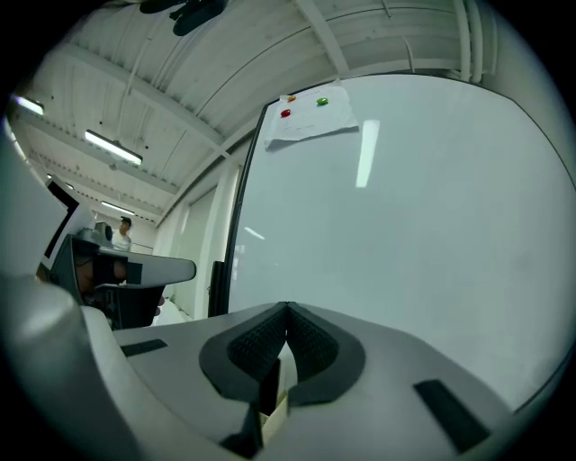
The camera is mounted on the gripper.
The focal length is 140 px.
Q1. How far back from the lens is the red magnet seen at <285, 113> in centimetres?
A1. 30.6

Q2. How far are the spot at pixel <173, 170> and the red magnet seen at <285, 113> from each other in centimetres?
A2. 307.7

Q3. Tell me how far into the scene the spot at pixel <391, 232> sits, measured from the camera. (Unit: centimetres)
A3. 13.5

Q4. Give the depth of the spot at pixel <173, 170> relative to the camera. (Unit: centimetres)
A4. 210.7

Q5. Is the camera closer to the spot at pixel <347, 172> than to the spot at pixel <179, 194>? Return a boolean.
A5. True

